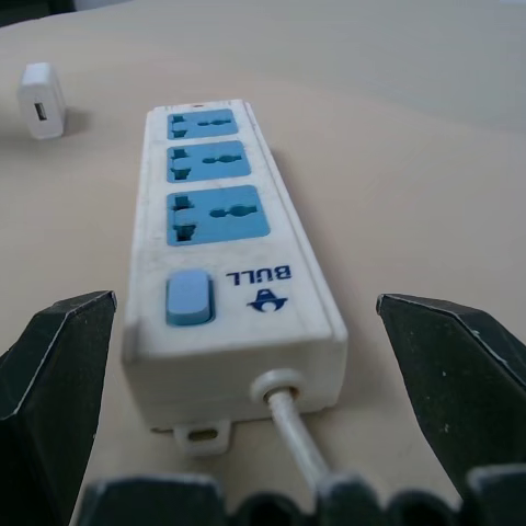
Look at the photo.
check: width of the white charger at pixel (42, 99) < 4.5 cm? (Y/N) Y
